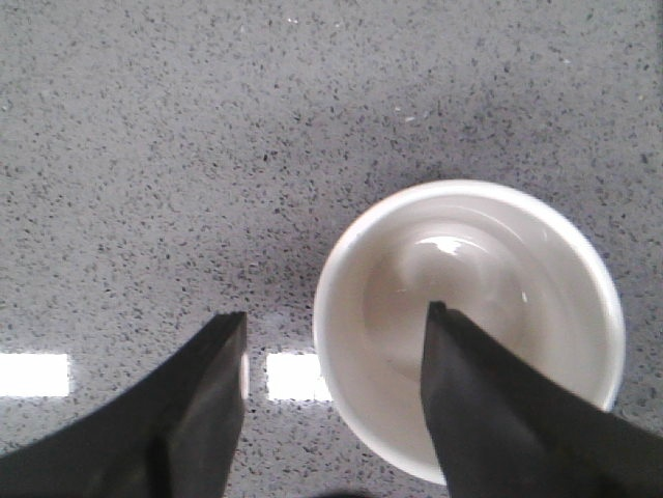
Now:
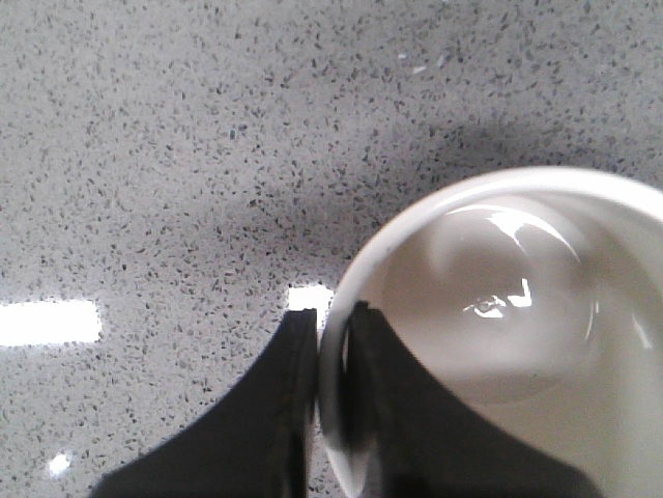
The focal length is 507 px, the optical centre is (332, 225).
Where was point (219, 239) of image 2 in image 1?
[246, 237]
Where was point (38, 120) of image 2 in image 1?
[111, 138]
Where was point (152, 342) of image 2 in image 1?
[183, 320]
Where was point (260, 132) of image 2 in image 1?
[287, 157]
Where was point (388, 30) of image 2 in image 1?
[389, 90]
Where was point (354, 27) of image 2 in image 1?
[364, 86]
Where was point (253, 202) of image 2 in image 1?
[276, 210]
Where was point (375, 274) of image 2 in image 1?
[370, 265]
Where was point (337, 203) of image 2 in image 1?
[343, 214]
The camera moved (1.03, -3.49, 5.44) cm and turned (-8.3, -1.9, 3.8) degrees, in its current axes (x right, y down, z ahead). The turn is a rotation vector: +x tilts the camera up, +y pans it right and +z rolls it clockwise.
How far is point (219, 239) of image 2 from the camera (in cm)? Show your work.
Match in image 1: (246, 237)
Lens distortion: small
Corrected for the turn = (246, 237) rotated by (8.3, 1.9, -3.8) degrees = (261, 169)
Shift in y = 169 - 239 = -70 px
Pixels from centre = 169 - 225 = -56 px
Depth = (focal length * move down - pixels from centre * move ahead) / shift = (507 * (-3.49) - (-56) * 5.44) / (-70) = (-1769.43 - (-304.64)) / (-70) = -1464.79 / (-70) = 20.9 cm
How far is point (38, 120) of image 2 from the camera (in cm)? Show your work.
Match in image 1: (111, 138)
Lens distortion: small
Corrected for the turn = (111, 138) rotated by (8.3, 1.9, -3.8) degrees = (116, 77)
Shift in x = 116 - 38 = 78 px
Pixels from centre = 116 - 332 = -216 px
Depth = (focal length * move right - pixels from centre * move ahead) / shift = (507 * 1.03 - (-216) * 5.44) / 78 = (522.21 - (-1175.04)) / 78 = 1697.25 / 78 = 21.8 cm
